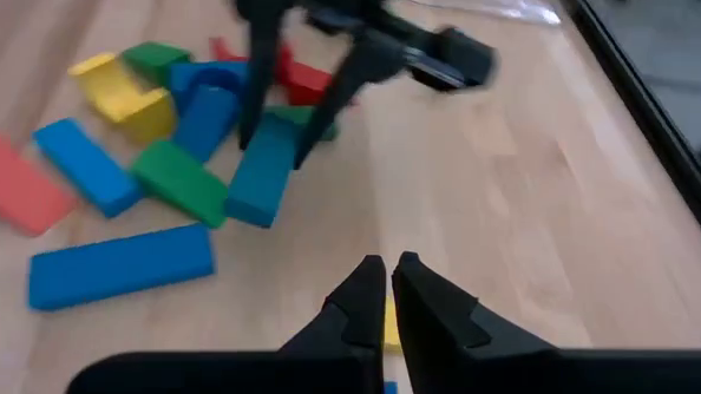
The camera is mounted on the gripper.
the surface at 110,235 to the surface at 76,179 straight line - 39 mm
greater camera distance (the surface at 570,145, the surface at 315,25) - the surface at 570,145
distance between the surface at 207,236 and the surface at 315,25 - 135 mm
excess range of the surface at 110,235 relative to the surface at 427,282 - 144 mm
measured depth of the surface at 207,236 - 227 mm
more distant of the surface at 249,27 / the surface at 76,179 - the surface at 76,179
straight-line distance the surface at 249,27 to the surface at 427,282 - 152 mm
